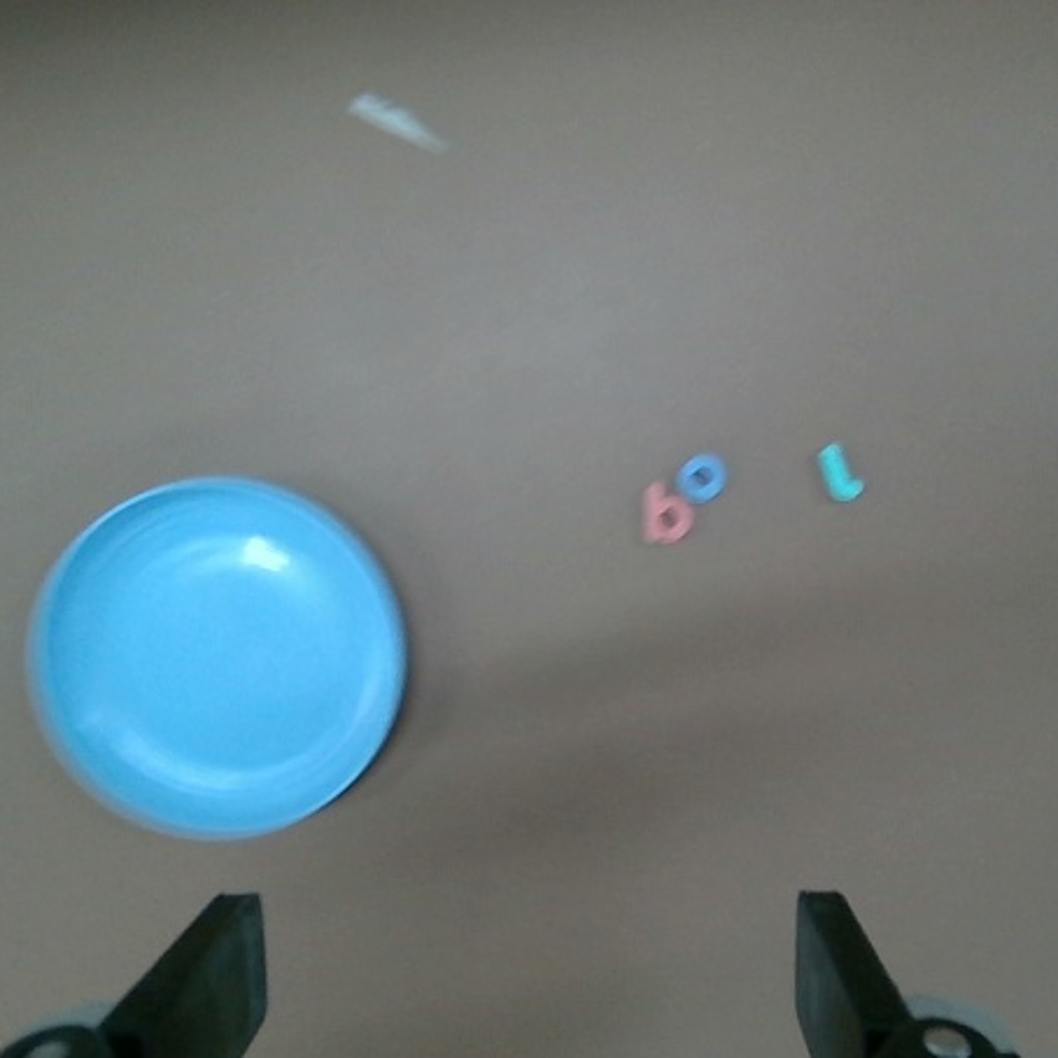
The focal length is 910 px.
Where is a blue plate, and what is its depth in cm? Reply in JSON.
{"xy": [217, 642], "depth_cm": 51.1}
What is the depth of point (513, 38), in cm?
49.7
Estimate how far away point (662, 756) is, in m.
0.538
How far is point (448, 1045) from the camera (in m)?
0.545
